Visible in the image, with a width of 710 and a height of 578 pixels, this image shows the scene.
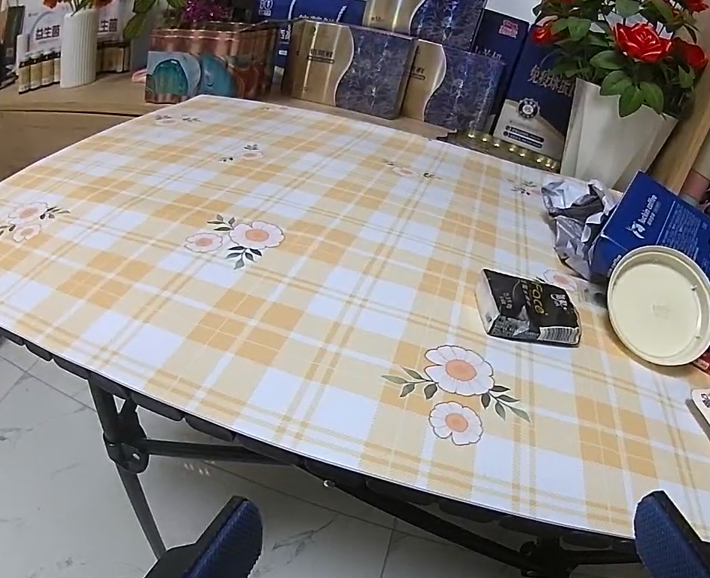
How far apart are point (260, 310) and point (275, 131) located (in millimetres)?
366

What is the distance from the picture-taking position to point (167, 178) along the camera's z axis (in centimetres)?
39.3

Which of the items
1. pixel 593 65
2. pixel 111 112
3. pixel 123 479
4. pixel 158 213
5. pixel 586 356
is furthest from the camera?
pixel 111 112

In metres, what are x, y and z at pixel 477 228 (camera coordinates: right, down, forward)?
(0.108, -0.055, 0.403)

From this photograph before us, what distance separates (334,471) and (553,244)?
0.328m

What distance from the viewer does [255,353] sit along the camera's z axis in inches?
8.97

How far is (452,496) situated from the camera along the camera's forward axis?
17.3 centimetres

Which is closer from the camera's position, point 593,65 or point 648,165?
point 593,65

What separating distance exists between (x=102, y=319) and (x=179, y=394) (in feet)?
0.246

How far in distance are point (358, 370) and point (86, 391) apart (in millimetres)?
772

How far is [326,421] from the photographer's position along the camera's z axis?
19.9cm

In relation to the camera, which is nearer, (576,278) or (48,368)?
(576,278)

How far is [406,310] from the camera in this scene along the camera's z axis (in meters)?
0.279

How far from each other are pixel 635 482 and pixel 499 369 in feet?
0.323

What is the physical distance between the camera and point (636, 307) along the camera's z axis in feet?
0.963

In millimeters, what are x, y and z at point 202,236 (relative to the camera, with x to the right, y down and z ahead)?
(-108, -39, 315)

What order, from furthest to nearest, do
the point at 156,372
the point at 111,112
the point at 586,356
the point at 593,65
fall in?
the point at 111,112, the point at 593,65, the point at 586,356, the point at 156,372

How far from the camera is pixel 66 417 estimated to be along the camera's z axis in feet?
2.350

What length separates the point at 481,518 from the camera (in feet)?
0.583

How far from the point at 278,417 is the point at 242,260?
0.132 meters

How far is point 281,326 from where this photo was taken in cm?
24.8

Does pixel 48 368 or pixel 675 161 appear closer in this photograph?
pixel 675 161

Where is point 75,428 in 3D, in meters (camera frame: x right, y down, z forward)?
(-0.517, 0.219, 0.702)
